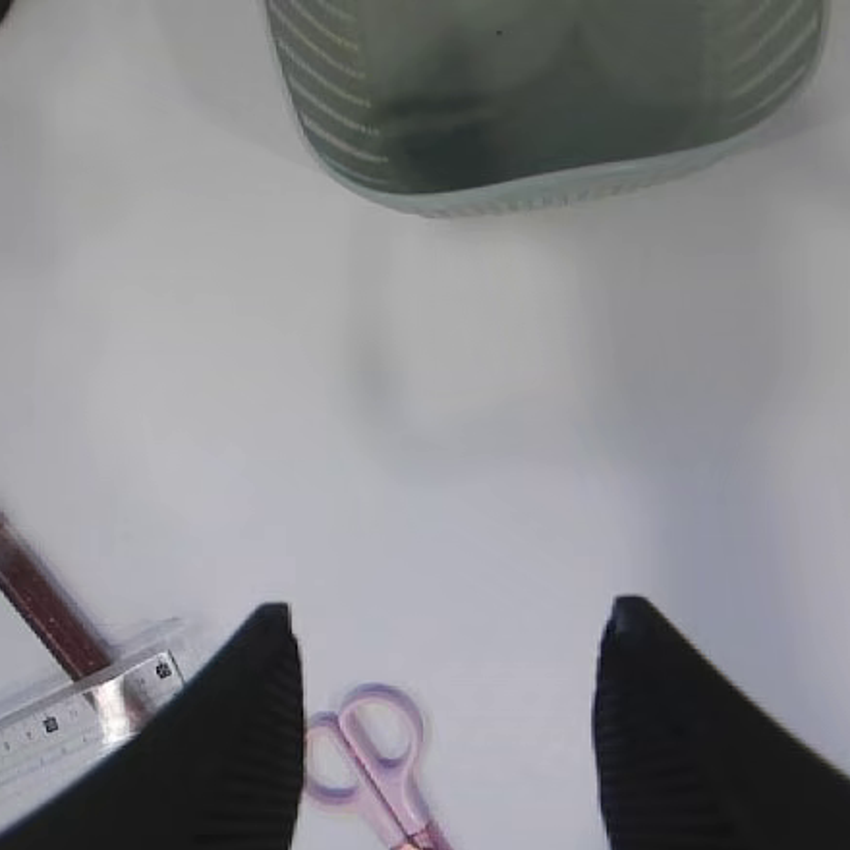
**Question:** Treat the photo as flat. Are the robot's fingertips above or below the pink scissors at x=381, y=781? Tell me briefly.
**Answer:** The robot's fingertips appear above the pink scissors at x=381, y=781 in the photo.

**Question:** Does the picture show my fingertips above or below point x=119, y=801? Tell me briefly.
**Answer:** The fingertips appear above point x=119, y=801 in the picture.

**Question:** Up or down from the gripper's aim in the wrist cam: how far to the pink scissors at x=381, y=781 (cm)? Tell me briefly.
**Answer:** I'd say 19.6 centimeters down.

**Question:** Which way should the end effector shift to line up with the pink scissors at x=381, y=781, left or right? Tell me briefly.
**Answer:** Left, I think.

